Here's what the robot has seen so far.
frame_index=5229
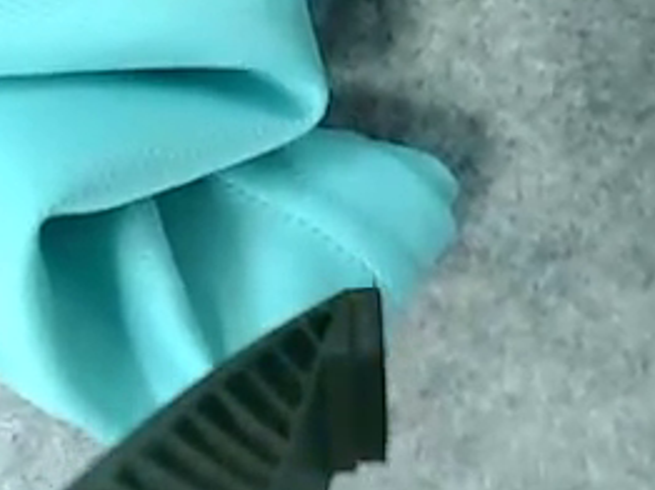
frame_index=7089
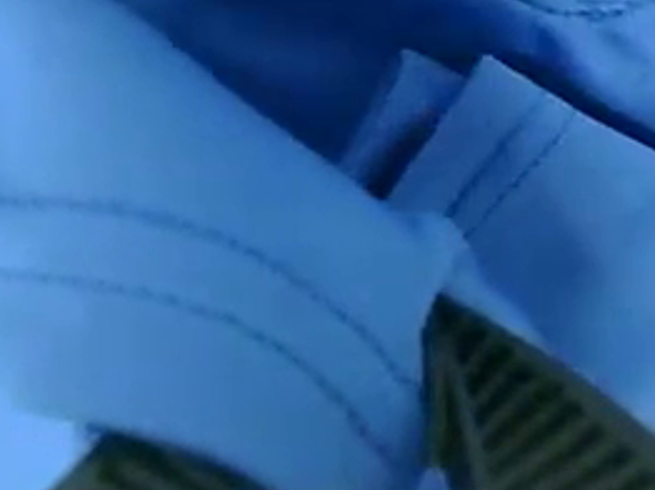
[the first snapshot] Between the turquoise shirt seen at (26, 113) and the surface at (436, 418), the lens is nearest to the turquoise shirt seen at (26, 113).
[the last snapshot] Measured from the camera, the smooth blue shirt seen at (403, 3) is 6.4 in away.
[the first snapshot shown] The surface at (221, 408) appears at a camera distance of 4.4 in.
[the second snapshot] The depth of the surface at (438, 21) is 6.4 in.
